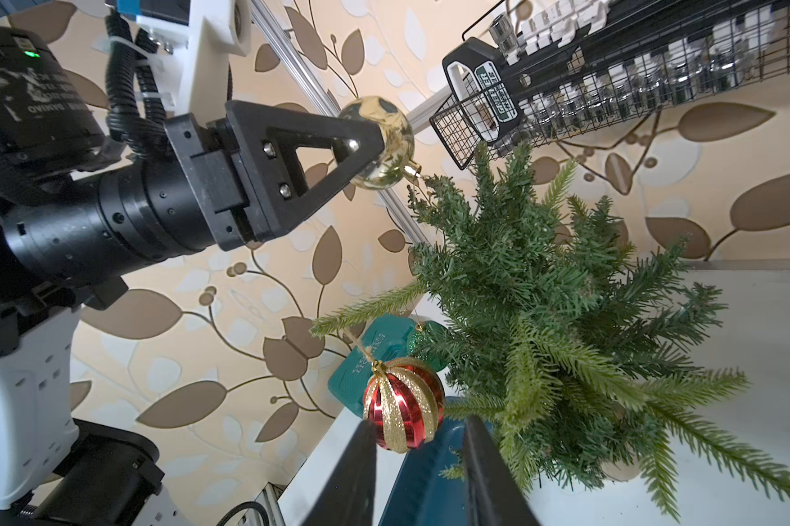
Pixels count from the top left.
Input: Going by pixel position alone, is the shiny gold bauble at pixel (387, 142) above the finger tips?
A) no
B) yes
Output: B
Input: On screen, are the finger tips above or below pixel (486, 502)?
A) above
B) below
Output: A
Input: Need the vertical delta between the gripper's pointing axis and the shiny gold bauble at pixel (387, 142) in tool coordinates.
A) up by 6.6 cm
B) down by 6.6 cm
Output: A
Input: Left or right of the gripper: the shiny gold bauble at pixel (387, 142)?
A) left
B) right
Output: A
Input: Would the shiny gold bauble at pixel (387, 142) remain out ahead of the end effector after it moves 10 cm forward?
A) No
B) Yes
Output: B
